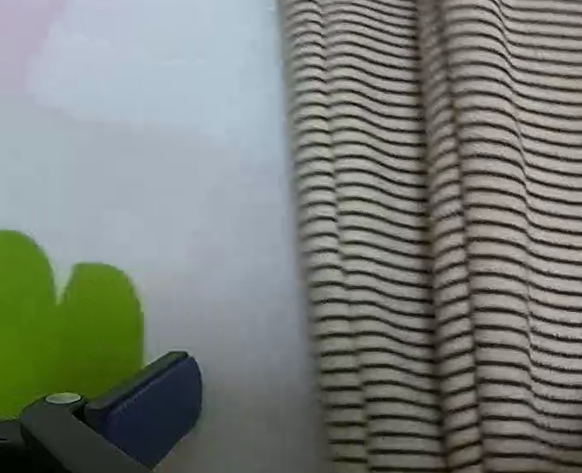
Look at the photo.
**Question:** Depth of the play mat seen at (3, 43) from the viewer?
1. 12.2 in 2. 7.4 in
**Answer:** 2. 7.4 in

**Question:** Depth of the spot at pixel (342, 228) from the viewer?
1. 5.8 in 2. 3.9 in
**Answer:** 1. 5.8 in

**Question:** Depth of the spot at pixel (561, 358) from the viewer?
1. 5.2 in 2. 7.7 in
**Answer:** 1. 5.2 in

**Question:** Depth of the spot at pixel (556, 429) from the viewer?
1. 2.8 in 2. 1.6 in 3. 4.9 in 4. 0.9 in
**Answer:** 3. 4.9 in

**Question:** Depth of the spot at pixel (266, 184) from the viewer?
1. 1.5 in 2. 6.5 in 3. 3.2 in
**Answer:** 2. 6.5 in

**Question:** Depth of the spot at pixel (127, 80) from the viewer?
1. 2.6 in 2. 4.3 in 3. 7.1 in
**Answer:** 3. 7.1 in

